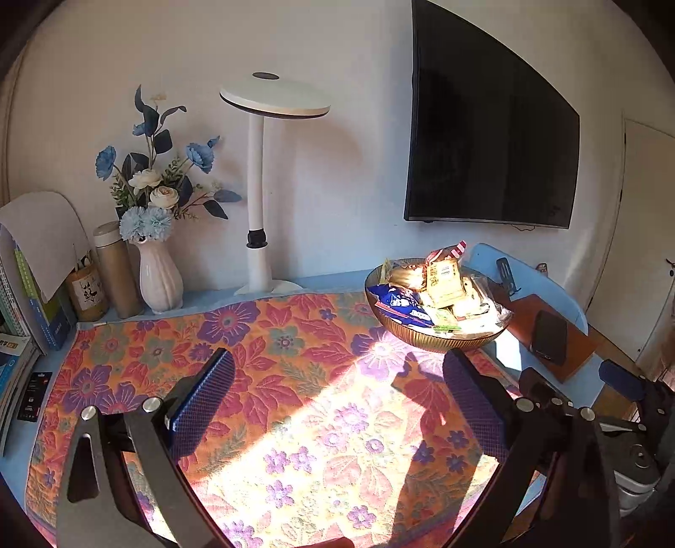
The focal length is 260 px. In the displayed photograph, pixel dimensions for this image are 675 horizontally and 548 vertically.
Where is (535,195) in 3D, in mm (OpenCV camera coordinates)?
(656, -272, 648)

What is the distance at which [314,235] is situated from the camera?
23.05 inches

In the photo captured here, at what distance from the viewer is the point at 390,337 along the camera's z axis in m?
0.43

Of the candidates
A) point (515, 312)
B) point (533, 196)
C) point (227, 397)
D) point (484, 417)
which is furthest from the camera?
point (533, 196)

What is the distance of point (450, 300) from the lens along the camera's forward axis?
37.6cm

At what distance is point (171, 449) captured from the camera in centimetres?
5.4

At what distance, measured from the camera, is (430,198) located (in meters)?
0.52

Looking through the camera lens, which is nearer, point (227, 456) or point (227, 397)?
point (227, 456)

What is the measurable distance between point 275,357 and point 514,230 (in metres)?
0.94

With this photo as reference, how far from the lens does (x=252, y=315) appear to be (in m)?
0.43

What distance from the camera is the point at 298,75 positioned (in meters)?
0.41

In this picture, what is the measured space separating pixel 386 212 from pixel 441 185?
0.16 meters

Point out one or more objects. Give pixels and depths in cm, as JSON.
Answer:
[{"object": "floral cloth", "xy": [270, 380], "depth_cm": 33.2}, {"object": "snack bowl", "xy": [437, 341], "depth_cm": 33.9}]

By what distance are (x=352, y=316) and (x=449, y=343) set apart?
18.8cm

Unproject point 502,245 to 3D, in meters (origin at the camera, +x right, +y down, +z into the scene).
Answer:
(0.615, -0.120, 0.832)

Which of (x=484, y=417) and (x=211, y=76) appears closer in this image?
(x=484, y=417)

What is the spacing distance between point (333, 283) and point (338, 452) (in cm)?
40.9

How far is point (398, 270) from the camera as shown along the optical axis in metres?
0.43
